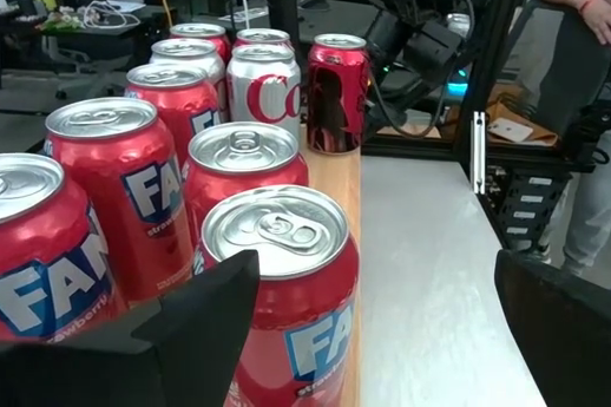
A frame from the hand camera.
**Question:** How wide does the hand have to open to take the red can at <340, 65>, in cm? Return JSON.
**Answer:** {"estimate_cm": 6}

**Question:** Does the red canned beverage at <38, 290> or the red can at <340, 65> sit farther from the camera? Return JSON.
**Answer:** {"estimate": "red can"}

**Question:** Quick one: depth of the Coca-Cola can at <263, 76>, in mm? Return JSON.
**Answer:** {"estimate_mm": 320}

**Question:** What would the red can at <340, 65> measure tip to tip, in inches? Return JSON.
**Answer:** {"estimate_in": 5}

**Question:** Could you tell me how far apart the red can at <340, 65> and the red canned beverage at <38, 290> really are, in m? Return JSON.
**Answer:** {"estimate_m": 0.31}

